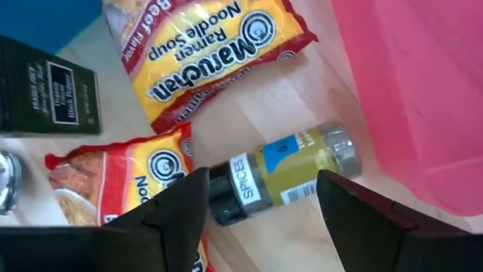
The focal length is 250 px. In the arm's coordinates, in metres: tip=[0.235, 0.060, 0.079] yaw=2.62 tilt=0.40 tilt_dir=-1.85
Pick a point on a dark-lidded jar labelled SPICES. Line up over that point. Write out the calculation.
Dark-lidded jar labelled SPICES: at (266, 178)
Where the gripper would land: (265, 167)
Error right in the picture: about 0.000 m
Error up in the picture: about -0.007 m
Picture right, in the arm's axes = (cos(yaw), sin(yaw)) = (cos(2.62), sin(2.62)) = (-0.867, 0.498)
Picture up, in the arm's axes = (-sin(yaw), cos(yaw)) = (-0.498, -0.867)
Move = error right * picture right + error up * picture up = 0.000 * (-0.867, 0.498) + (-0.007) * (-0.498, -0.867) = (0.003, 0.006) m
Target = tip + move = (0.235, 0.060) + (0.003, 0.006) = (0.238, 0.066) m
Length of the move = sqrt(0.003^2 + 0.006^2) = 0.007 m
Lined up to begin with (within 0.02 m)? 0.007 < 0.02, so yes
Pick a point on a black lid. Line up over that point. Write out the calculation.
Black lid: at (229, 214)
Where the gripper would land: (265, 167)
Error right in the picture: about -0.024 m
Error up in the picture: about -0.032 m
Picture right, in the arm's axes = (cos(yaw), sin(yaw)) = (cos(2.62), sin(2.62)) = (-0.867, 0.498)
Picture up, in the arm's axes = (-sin(yaw), cos(yaw)) = (-0.498, -0.867)
Move = error right * picture right + error up * picture up = -0.024 * (-0.867, 0.498) + (-0.032) * (-0.498, -0.867) = (0.037, 0.016) m
Target = tip + move = (0.235, 0.060) + (0.037, 0.016) = (0.272, 0.076) m
Length of the move = sqrt(0.037^2 + 0.016^2) = 0.040 m
Lined up to begin with (within 0.02 m)? 0.040 >= 0.02, so no
